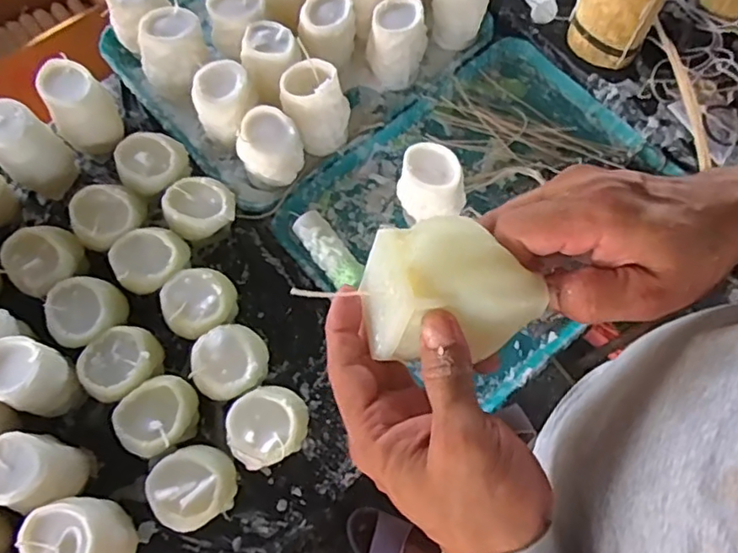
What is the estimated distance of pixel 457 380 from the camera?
265 millimetres

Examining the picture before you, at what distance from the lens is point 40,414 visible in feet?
1.923

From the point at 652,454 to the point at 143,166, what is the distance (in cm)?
58.4

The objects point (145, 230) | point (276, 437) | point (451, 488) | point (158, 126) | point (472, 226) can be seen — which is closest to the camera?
point (451, 488)

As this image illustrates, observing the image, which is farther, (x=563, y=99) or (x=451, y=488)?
(x=563, y=99)

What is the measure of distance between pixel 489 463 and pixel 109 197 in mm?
541

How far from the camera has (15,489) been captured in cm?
49.5

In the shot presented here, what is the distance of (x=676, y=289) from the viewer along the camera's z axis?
0.272 m

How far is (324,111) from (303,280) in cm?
19.5

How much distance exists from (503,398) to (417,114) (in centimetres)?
37.3

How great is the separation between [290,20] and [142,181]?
0.264 m

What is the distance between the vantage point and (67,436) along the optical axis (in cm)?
60.0

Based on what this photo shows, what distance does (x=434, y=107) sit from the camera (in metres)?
0.752

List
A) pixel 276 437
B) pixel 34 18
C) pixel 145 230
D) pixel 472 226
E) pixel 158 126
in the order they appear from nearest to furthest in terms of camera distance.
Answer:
pixel 472 226
pixel 276 437
pixel 145 230
pixel 158 126
pixel 34 18

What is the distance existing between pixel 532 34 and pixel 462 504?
68.6 centimetres

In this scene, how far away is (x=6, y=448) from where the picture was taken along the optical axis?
0.507 metres

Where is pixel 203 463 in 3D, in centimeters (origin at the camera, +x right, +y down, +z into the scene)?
(-15.4, 17.4, 54.4)

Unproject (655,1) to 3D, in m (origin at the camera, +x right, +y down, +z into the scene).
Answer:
(0.314, -0.302, 0.640)

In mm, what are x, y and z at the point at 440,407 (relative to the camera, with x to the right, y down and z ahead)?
(32, 58, 260)

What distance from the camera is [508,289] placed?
275 millimetres

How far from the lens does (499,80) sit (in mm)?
773

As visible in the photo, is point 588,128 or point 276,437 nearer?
point 276,437

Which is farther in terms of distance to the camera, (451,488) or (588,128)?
(588,128)
